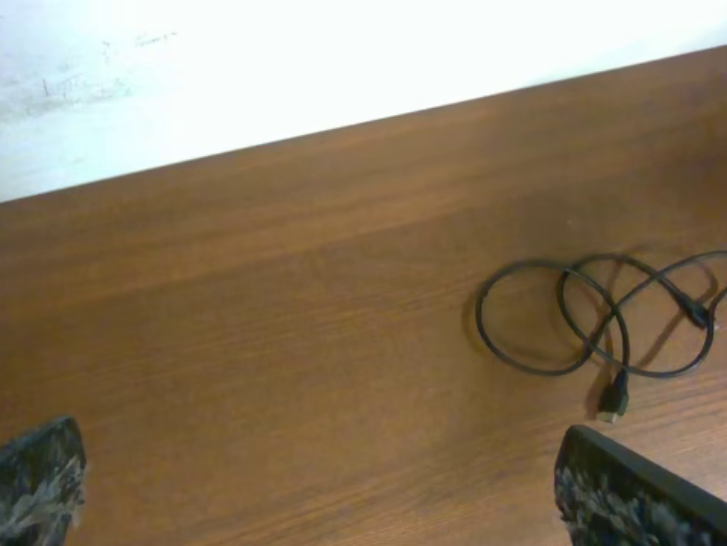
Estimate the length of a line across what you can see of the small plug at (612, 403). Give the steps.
Actual span ≈ 5.1 cm
Opposite edges: (609, 422), (619, 372)
Apparent span = √((619 − 609)² + (422 − 372)²) = 51 px
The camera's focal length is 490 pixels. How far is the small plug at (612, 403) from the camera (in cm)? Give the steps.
Depth = focal length × actual span ÷ apparent span = 490 × 5.1 ÷ 51 = 49.0 cm
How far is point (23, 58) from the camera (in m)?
0.414
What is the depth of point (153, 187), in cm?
56.9
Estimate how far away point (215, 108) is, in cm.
52.3
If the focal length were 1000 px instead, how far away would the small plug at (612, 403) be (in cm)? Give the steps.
Depth = focal length × actual span ÷ apparent span = 1000 × 5.1 ÷ 51 = 100.0 cm
